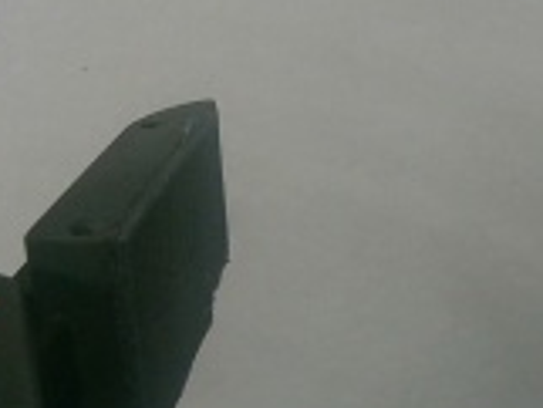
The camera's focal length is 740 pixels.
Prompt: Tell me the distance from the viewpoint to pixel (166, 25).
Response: 0.183 meters

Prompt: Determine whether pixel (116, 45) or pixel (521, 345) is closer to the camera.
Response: Pixel (521, 345)

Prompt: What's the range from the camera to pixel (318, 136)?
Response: 0.163 meters

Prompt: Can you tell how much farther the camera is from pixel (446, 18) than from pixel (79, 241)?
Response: 0.095 meters

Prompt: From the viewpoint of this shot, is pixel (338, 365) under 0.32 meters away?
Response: Yes

